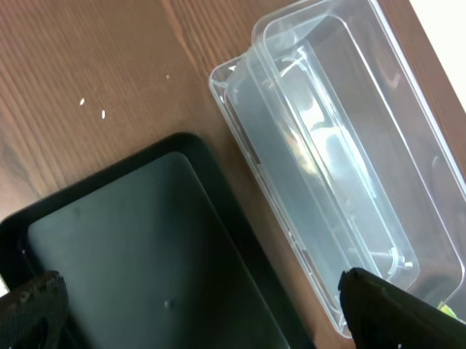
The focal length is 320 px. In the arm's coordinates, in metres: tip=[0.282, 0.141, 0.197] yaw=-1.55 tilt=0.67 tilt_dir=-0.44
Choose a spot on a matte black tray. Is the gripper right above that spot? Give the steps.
Matte black tray: at (142, 233)
Where the gripper would land: (125, 240)
Gap right in the picture ≈ 0.015 m
Gap up in the picture ≈ 0.006 m
Picture right, in the arm's axes = (cos(yaw), sin(yaw)) = (cos(-1.55), sin(-1.55)) = (0.021, -1.000)
Picture up, in the arm's axes = (-sin(yaw), cos(yaw)) = (1.000, 0.021)
Move = gap right × picture right + gap up × picture up = 0.015 × (0.021, -1.000) + 0.006 × (1.000, 0.021) = (0.006, -0.015) m
Goal = tip + move = (0.282, 0.141) + (0.006, -0.015) = (0.288, 0.126) m
Distance to move = √(0.006² + (-0.015)²) = 0.016 m
Lined up (within 0.02 m)? 0.016 < 0.02, so yes
